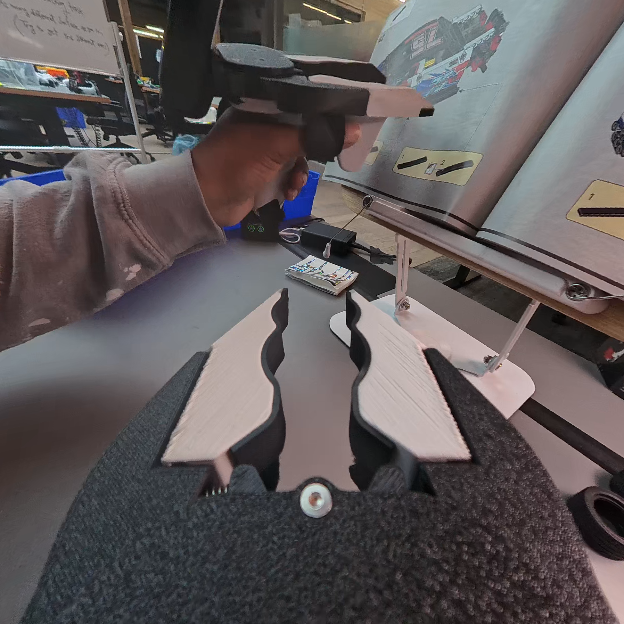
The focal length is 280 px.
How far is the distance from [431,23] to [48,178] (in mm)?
551

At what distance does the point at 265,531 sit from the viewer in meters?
0.05

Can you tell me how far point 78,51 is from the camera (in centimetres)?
172.1

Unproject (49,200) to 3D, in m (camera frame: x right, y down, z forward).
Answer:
(-0.182, -0.076, 0.201)

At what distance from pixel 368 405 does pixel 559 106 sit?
0.822 feet

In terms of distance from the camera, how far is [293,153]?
224 millimetres

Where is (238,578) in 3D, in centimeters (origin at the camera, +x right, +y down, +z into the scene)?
(-1.1, 4.1, 4.1)

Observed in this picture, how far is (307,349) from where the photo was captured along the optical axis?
34.2cm

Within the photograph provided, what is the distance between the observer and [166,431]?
0.222 feet

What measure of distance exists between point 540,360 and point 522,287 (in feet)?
0.76

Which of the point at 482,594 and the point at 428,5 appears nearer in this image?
the point at 482,594

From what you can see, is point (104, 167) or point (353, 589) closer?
point (353, 589)

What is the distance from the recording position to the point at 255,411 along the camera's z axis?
0.07 meters

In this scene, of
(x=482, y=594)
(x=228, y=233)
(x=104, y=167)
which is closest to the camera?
(x=482, y=594)

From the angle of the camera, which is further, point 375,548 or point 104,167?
point 104,167

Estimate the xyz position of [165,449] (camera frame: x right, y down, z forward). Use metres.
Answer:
(-0.034, 0.032, 0.064)

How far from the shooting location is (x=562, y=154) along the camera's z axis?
0.18 metres

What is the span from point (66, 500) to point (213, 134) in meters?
0.28

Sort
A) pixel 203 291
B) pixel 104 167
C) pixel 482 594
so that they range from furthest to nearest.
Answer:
1. pixel 203 291
2. pixel 104 167
3. pixel 482 594

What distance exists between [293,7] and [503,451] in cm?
706.0

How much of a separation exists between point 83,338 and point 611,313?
472mm

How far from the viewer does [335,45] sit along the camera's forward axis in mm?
4510

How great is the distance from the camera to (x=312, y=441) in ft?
0.81
